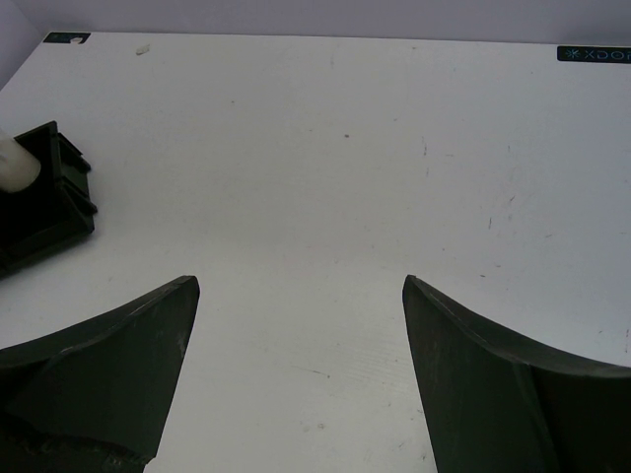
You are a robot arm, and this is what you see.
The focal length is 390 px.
the spot at x=311, y=261 depth value:
19 inches.
measured depth of the spot at x=114, y=232:
21 inches.
estimated 3D distance, the spot at x=231, y=388 to the spot at x=268, y=260:
6 inches.
